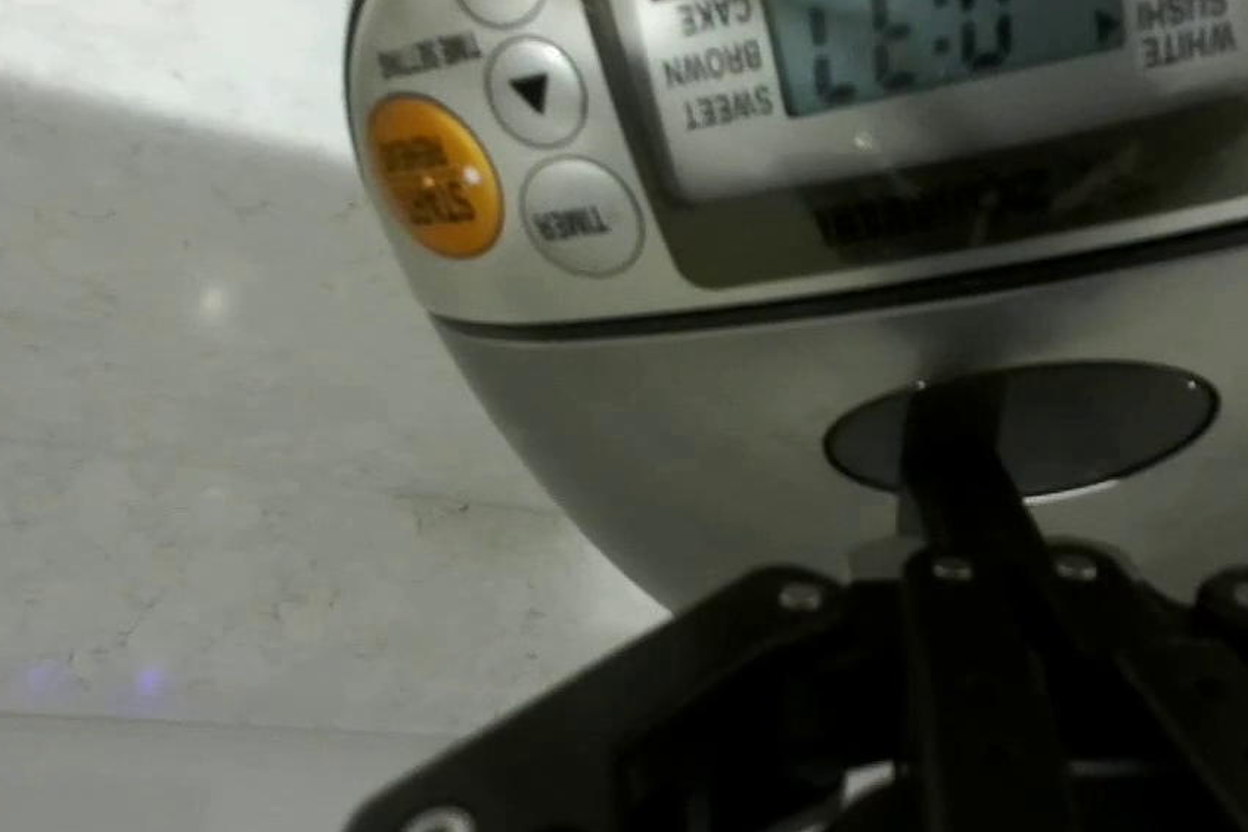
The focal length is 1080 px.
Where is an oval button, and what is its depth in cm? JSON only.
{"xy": [430, 161], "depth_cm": 15.8}
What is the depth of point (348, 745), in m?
0.658
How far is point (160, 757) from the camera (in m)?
0.616
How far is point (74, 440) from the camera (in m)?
0.637
